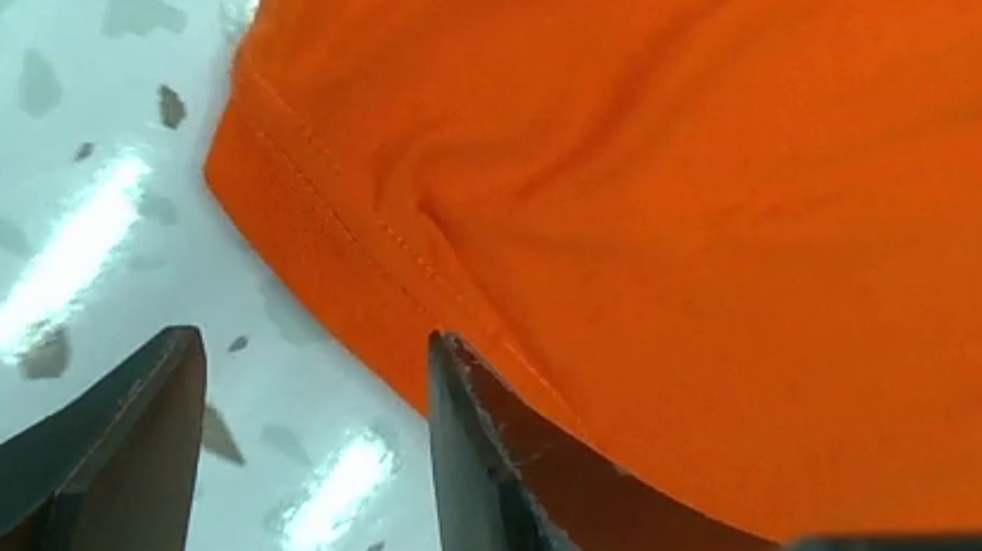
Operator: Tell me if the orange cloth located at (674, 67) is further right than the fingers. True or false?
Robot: True
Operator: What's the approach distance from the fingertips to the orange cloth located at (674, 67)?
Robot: Looks like 0.10 m.
